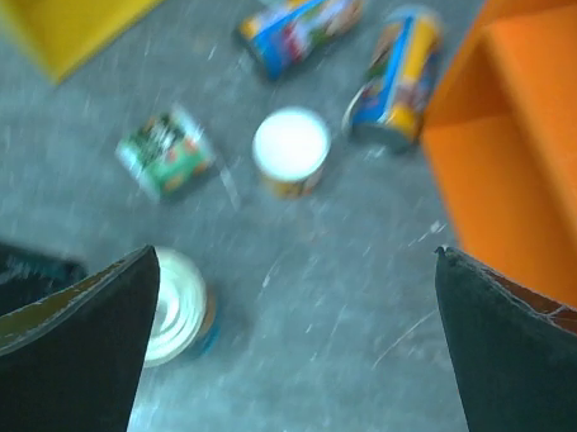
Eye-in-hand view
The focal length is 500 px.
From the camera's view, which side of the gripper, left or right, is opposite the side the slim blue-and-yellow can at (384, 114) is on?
left

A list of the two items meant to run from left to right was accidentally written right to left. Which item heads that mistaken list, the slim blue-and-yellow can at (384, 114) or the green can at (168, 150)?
the slim blue-and-yellow can

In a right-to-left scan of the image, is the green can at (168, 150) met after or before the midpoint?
after

